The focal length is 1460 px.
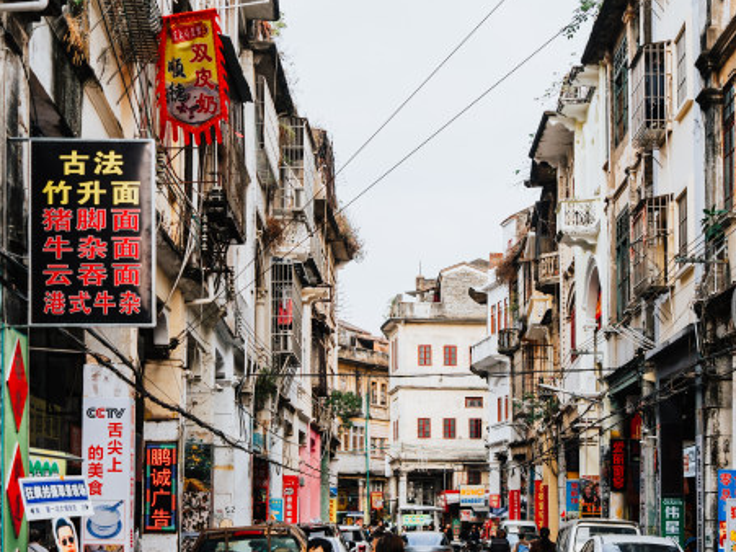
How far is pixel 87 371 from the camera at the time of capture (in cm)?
1981

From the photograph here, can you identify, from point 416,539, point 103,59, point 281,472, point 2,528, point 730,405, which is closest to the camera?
point 2,528

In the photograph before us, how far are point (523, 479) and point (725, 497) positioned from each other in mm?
43568

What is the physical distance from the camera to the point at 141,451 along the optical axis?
25510 millimetres

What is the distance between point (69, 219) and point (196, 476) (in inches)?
668

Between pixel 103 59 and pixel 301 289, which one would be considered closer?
pixel 103 59

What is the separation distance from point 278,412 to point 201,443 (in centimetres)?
1606

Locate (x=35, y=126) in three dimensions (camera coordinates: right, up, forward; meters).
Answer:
(-3.56, 1.60, 15.90)

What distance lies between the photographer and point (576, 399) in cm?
4572

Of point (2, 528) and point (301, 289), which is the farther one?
point (301, 289)

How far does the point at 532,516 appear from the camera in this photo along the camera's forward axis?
62142mm

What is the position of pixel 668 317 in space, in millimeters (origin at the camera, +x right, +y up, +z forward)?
(6649, -920, 32103)

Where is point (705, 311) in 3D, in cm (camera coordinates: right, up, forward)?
(632, -65, 2710)

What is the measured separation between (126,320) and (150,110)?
38.0 feet

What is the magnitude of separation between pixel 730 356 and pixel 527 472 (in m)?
38.6

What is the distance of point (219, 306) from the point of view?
97.9 feet

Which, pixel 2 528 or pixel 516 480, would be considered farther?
pixel 516 480

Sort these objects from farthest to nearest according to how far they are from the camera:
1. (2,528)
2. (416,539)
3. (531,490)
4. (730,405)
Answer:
(531,490) → (416,539) → (730,405) → (2,528)

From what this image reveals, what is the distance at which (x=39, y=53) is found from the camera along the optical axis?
14.6 m

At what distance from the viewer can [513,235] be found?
75221mm

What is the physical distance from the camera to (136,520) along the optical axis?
984 inches

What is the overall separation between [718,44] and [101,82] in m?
12.7

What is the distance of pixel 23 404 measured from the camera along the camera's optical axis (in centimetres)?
1216
